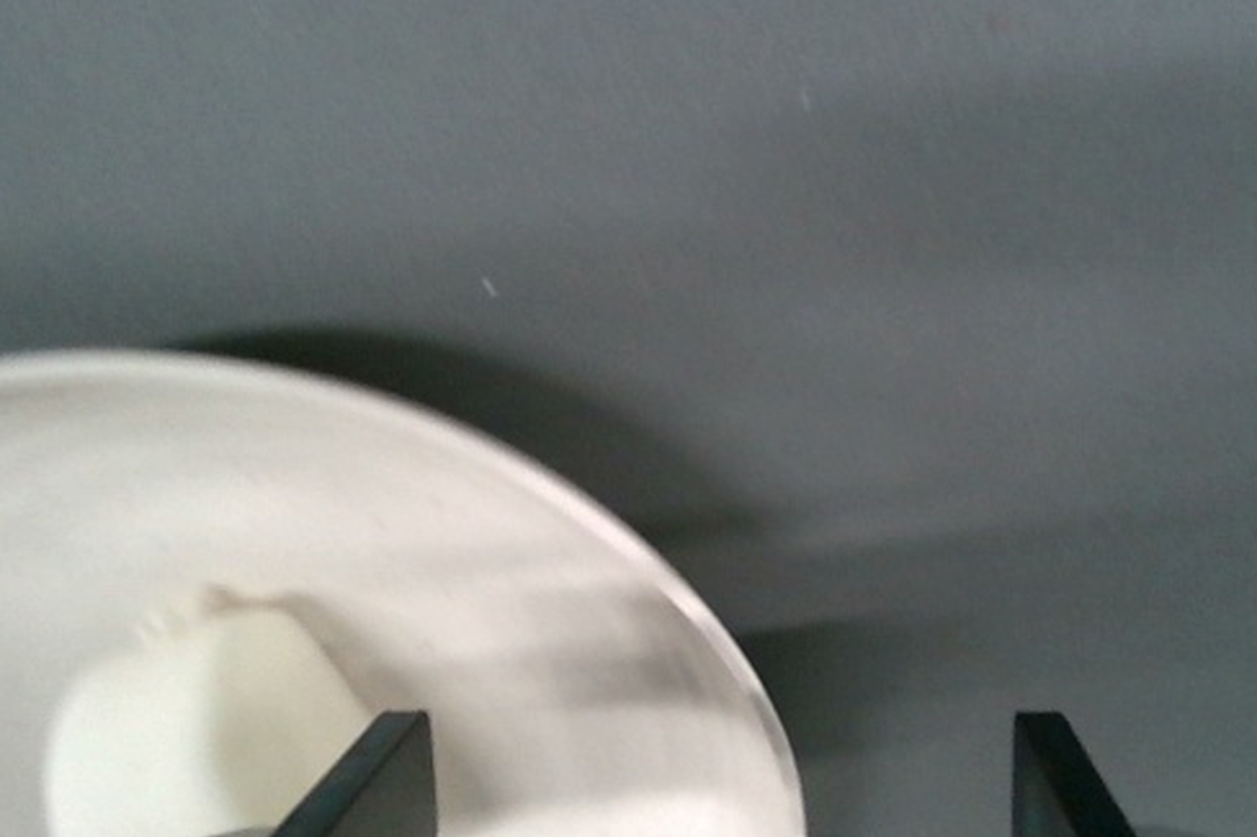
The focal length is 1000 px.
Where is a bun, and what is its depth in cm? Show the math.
Pixel: (186, 742)
Opposite edges: (47, 807), (334, 666)
Size in the image = √((334 - 47)² + (807 - 666)²) = 320 px
Actual size ≈ 6.0 cm
Depth = focal length · actual size / size in the image = 1000 · 6.0 / 320 = 18.8 cm
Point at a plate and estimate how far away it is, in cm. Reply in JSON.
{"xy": [534, 627], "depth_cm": 18.4}
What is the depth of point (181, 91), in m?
0.150
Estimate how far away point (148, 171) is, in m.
0.155
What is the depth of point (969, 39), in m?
0.153
